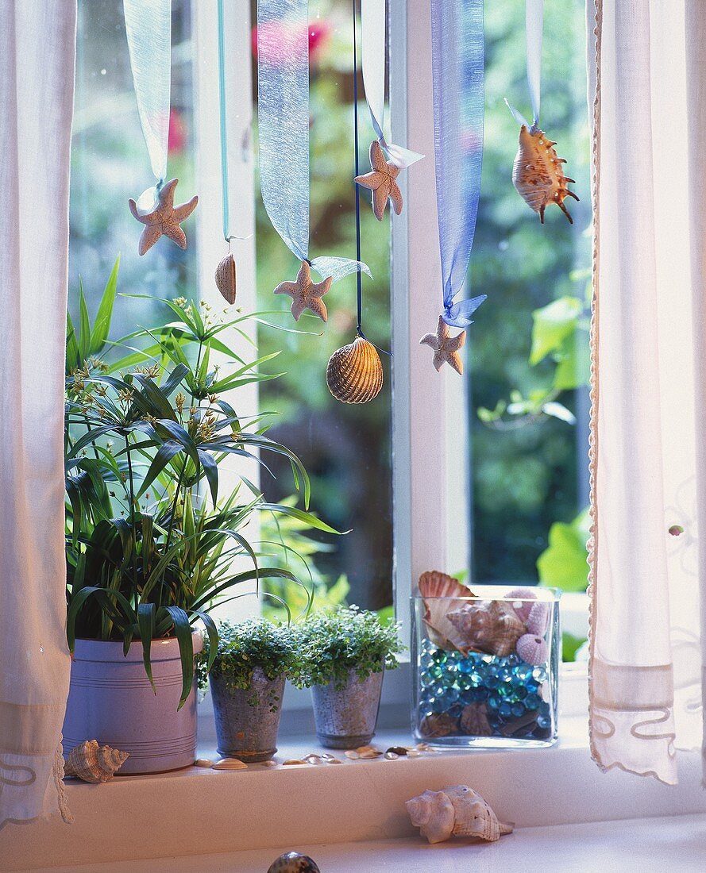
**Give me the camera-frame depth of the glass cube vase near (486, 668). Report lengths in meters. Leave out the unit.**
1.28

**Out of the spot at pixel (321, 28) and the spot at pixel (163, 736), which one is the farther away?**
spot at pixel (321, 28)

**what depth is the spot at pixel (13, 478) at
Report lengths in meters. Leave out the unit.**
1.09

